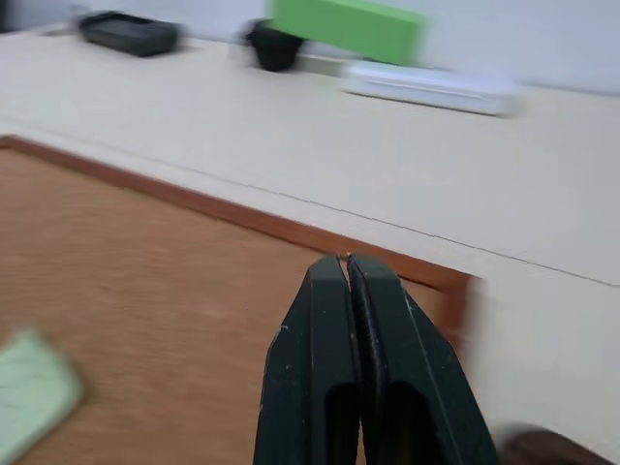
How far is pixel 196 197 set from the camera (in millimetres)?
268

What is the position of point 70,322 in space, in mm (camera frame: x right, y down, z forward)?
(-113, 42, 183)

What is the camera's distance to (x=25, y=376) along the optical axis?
0.160 meters

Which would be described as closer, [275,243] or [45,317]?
[45,317]

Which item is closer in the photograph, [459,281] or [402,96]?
[459,281]

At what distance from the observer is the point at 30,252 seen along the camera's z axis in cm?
22.2

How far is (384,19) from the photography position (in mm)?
450

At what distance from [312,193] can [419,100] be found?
23.4 centimetres

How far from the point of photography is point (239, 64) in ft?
1.902

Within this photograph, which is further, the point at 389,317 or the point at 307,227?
the point at 307,227

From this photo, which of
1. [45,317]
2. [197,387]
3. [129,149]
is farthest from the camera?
[129,149]

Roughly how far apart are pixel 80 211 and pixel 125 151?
106mm

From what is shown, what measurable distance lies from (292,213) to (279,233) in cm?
3.5

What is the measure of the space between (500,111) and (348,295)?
0.430 m

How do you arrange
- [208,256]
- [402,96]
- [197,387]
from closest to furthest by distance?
1. [197,387]
2. [208,256]
3. [402,96]

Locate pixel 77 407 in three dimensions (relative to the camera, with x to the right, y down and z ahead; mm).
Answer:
(-90, 68, 150)

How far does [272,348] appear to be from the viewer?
6.6cm

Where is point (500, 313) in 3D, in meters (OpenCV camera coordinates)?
(0.102, 0.041, 0.200)

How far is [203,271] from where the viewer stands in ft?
0.695

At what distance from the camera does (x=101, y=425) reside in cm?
14.5

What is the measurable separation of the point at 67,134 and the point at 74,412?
31.3cm

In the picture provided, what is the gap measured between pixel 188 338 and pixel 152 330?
0.060 ft

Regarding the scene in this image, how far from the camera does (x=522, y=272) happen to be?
228 millimetres
